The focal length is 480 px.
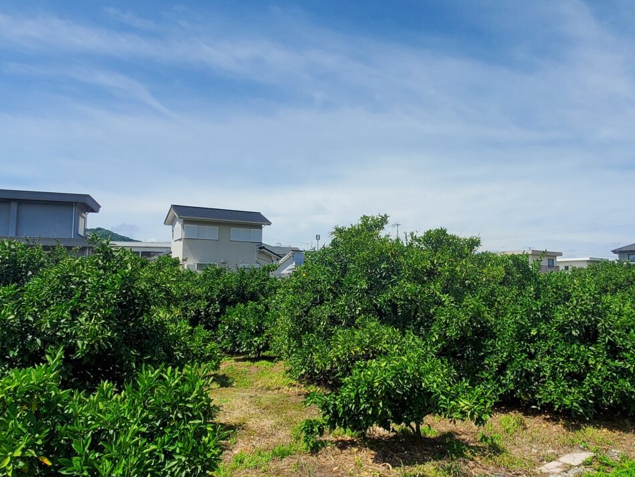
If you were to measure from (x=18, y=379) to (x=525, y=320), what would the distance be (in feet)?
26.2

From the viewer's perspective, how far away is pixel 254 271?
17854mm

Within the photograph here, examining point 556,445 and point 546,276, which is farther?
point 546,276

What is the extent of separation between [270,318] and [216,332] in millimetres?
2277

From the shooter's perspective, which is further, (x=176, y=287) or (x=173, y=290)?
(x=176, y=287)

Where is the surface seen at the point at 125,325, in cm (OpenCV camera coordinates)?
(-250, 116, 655)

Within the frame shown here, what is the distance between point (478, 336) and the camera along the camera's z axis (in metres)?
9.45

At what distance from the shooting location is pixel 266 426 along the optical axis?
806 cm

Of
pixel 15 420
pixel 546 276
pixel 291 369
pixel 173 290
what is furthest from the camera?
pixel 546 276

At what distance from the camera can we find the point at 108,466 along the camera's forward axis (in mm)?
3777

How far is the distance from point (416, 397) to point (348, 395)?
920mm

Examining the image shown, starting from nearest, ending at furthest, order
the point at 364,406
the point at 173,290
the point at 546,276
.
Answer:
the point at 364,406 < the point at 173,290 < the point at 546,276

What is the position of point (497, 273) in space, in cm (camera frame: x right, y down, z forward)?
(545, 107, 1385)

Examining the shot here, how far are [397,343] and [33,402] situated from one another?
475 cm

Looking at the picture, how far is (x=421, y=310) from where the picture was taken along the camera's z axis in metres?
10.0

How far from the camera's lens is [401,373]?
626 cm

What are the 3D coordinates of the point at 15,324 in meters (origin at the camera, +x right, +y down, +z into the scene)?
(-3.34, 0.98, 5.64)

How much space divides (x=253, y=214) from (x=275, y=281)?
16.4 meters

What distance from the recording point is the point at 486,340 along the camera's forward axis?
9.24 meters

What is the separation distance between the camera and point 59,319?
230 inches

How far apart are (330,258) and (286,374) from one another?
3.16 m

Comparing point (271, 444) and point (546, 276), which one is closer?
point (271, 444)

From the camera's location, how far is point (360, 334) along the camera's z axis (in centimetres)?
752
